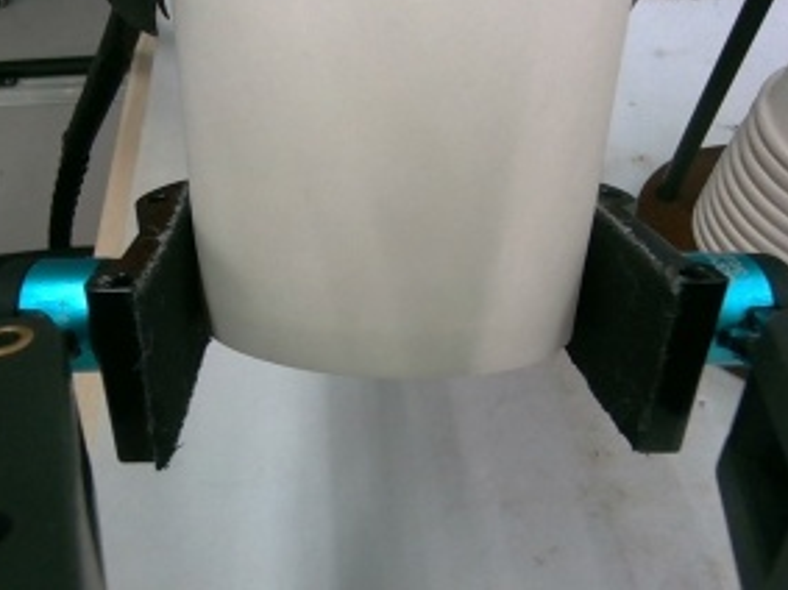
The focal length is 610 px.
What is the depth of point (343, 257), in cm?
7.5
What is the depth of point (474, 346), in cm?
8.0
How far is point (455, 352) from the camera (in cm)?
7.9
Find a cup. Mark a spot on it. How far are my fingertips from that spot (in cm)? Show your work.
Where the fingertips would meet: at (378, 290), depth ~ 11.2 cm
Cup: at (396, 132), depth ~ 7.0 cm
Forward = object depth - fingertip depth = 7.0 - 11.2 = -4.2 cm
Right of the fingertips ~ -0.1 cm
Down from the fingertips ~ -2.1 cm
Distance = sqrt(forward**2 + right**2 + down**2) = sqrt((-4.2)**2 + (-0.1)**2 + (-2.1)**2) = 4.7 cm
